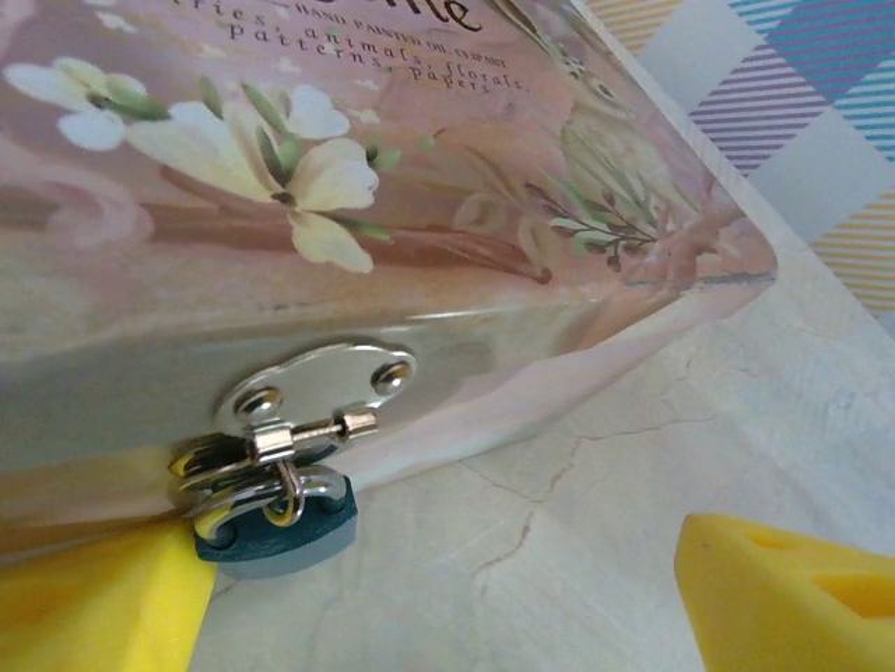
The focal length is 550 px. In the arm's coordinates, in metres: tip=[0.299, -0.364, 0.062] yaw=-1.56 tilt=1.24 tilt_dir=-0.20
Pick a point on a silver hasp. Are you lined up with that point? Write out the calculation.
Silver hasp: pixel (315, 399)
Going straight down, the gripper lands at: (348, 607)
Offset right in the picture ≈ -0.033 m
Offset up in the picture ≈ 0.003 m
Picture right, in the arm's axes = (cos(yaw), sin(yaw)) = (cos(-1.56), sin(-1.56)) = (0.011, -1.000)
Picture up, in the arm's axes = (-sin(yaw), cos(yaw)) = (1.000, 0.011)
Move = offset right · picture right + offset up · picture up = -0.033 · (0.011, -1.000) + 0.003 · (1.000, 0.011) = (0.003, 0.033) m
New position = tip + move = (0.299, -0.364) + (0.003, 0.033) = (0.302, -0.331) m
Length of the move = √(0.003² + 0.033²) = 0.033 m
Lined up (within 0.02 m)? 0.033 ≥ 0.02, so no
